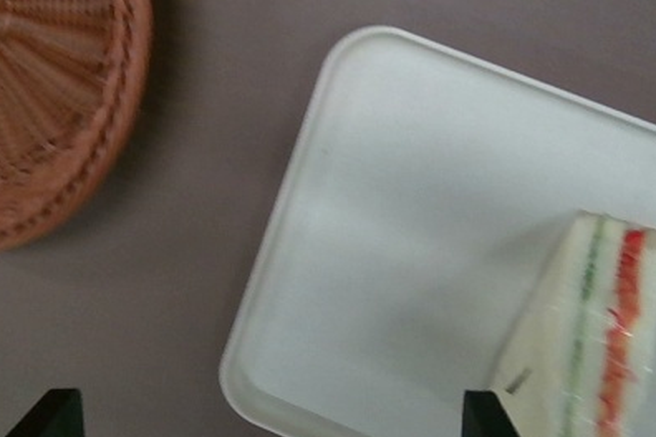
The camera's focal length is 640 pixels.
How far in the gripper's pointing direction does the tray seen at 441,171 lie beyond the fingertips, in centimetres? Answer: Roughly 21.2 centimetres ahead of the tips.
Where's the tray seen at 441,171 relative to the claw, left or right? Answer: Right, no doubt.
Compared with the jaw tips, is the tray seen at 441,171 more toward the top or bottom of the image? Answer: The tray seen at 441,171 is closer to the top edge than the jaw tips.
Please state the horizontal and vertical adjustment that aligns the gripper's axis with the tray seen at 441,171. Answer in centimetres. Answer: Shift 7.9 centimetres right and 3.0 centimetres up.
